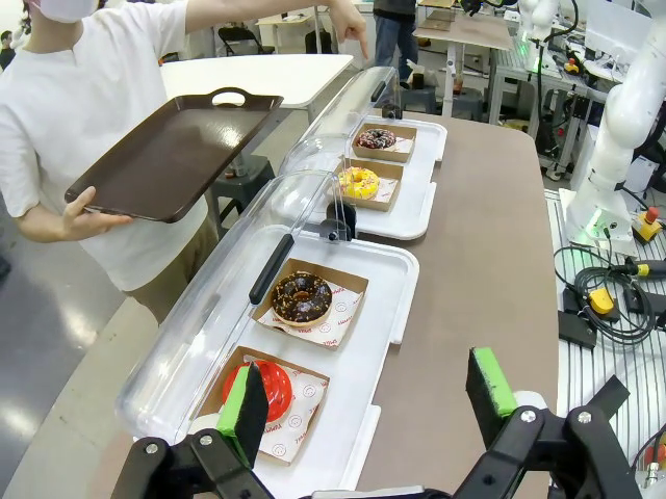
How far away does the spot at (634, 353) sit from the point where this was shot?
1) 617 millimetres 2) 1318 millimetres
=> 1)
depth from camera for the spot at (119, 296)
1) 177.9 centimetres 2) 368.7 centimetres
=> 1)
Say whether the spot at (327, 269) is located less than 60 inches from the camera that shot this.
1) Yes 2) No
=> 1)
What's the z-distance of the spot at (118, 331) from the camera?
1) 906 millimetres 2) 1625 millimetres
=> 2)
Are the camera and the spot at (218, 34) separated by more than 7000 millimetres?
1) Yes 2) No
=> 2)
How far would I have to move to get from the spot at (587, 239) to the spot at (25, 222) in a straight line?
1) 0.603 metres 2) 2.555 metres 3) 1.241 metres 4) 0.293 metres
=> 3)
